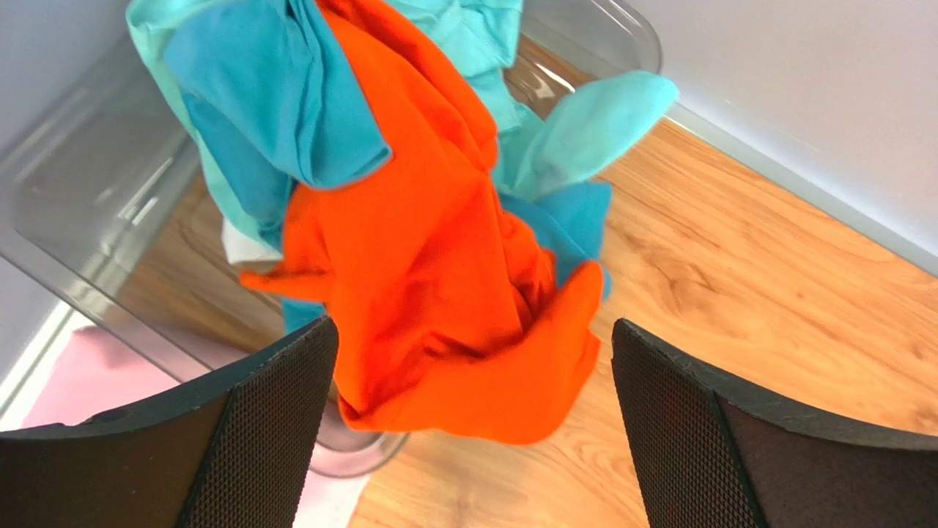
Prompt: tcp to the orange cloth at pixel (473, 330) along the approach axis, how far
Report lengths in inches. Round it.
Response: about 3 inches

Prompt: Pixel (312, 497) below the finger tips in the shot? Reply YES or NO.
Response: YES

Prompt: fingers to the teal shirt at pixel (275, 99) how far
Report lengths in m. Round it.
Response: about 0.18 meters

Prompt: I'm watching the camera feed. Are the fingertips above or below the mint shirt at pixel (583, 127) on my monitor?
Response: below

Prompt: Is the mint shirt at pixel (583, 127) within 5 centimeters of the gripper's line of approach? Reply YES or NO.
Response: NO

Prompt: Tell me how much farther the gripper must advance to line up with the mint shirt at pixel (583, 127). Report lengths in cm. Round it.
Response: about 24 centimeters

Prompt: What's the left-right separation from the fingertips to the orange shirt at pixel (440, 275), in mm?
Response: left: 20 millimeters

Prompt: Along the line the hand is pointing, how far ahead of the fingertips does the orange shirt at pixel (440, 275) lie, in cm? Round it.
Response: about 9 centimeters

